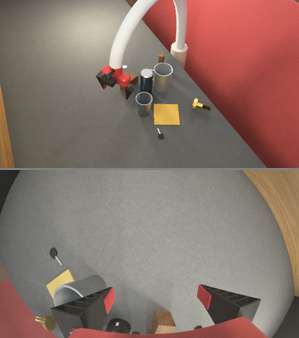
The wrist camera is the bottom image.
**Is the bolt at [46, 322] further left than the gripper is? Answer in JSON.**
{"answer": true}

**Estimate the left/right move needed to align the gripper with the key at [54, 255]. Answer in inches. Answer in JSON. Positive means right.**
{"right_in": -9}

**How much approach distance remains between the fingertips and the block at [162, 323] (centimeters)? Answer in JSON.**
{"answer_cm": 4}

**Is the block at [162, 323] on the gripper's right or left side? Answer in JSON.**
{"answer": "right"}

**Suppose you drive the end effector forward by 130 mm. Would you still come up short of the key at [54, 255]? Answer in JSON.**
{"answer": false}

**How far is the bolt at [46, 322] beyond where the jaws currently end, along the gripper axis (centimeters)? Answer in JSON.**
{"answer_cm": 4}

